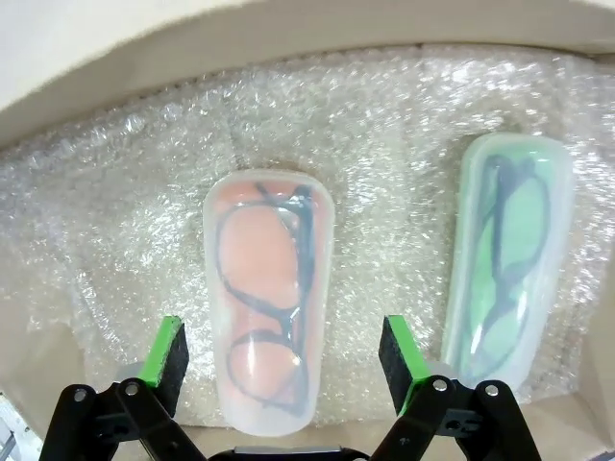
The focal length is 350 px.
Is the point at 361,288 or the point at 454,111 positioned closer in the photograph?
the point at 454,111

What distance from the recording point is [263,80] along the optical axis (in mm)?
151

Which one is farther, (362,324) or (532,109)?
(362,324)

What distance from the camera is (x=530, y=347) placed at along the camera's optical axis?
0.182 m

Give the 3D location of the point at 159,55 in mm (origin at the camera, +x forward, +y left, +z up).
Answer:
(92, 47, 58)

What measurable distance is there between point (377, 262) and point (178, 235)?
11.1cm

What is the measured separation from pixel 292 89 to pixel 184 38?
76 mm

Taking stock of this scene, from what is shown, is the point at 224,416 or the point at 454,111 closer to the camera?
the point at 454,111

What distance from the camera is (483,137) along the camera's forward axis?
15.0 cm

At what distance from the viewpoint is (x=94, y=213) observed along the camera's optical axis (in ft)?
0.585

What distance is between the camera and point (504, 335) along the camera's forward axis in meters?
0.176

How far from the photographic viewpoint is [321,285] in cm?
19.3

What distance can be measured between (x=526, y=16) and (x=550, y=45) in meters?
0.066

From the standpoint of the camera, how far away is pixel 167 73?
120 mm

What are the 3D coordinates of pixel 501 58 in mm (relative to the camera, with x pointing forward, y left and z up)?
(140, -97, 91)

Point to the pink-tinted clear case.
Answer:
(264, 288)

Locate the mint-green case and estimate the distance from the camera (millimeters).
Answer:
(505, 278), 164 millimeters

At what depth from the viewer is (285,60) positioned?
14.4 centimetres

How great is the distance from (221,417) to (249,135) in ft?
0.685
